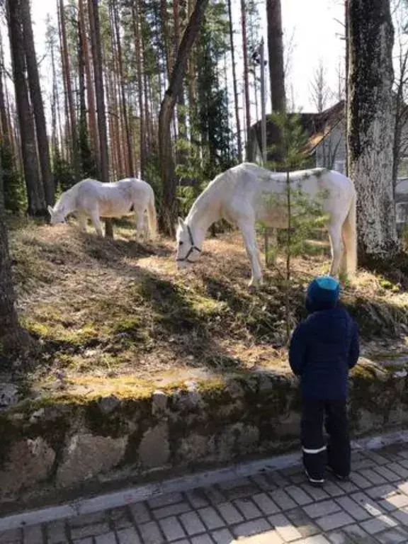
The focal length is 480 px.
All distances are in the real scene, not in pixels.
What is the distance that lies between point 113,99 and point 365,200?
2461 centimetres

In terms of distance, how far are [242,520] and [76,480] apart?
1096mm

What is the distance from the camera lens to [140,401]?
10.7 feet

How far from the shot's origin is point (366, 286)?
5980 millimetres

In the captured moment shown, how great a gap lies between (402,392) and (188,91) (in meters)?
14.8

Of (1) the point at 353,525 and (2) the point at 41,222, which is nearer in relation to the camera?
(1) the point at 353,525

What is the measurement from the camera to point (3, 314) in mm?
3611

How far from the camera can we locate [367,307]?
5281 millimetres

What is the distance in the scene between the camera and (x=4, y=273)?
3.58 m

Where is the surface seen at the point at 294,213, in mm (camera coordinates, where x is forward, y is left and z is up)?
(5000, -935, 605)

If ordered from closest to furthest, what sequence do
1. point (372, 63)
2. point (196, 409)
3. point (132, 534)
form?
point (132, 534) → point (196, 409) → point (372, 63)

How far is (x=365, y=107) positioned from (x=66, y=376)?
5258 millimetres

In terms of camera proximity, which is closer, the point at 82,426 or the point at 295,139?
the point at 82,426

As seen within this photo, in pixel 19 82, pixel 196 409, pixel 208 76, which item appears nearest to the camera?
pixel 196 409

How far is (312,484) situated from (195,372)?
1158mm

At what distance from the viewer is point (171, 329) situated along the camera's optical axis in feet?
14.9

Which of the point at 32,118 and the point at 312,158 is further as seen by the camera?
the point at 32,118

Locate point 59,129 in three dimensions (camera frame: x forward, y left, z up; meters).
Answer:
(38.72, 11.56, 11.44)

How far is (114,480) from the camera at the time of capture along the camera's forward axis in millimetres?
3242

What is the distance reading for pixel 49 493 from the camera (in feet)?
10.1

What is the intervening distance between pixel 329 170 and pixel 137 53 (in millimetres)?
19303

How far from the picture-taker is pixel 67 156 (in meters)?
31.2

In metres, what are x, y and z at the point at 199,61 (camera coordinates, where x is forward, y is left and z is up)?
(11.09, 0.11, 4.84)
